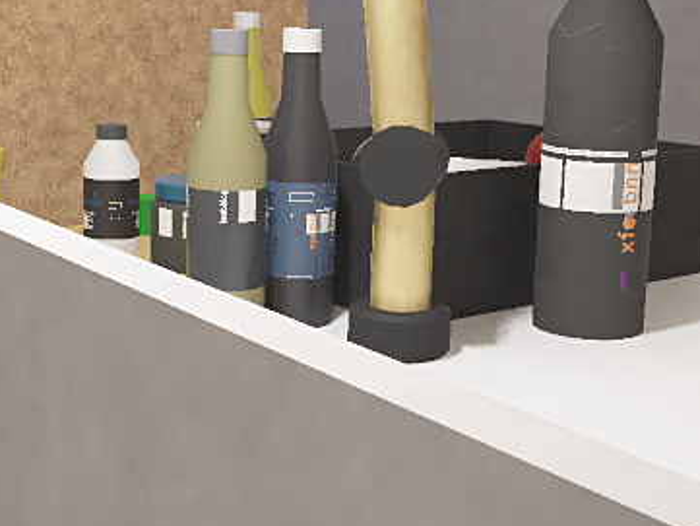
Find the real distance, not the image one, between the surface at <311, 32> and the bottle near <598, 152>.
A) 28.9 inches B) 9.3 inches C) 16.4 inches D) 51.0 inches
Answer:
B
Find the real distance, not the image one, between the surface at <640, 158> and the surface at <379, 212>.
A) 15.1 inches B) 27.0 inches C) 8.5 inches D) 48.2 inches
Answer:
C
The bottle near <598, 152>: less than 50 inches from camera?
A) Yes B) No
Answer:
A
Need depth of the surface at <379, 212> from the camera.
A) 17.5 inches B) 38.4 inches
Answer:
B
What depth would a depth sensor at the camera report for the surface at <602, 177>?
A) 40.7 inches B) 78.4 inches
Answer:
A
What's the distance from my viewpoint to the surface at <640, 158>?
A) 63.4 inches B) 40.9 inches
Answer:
B
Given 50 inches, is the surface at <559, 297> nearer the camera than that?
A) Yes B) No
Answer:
A
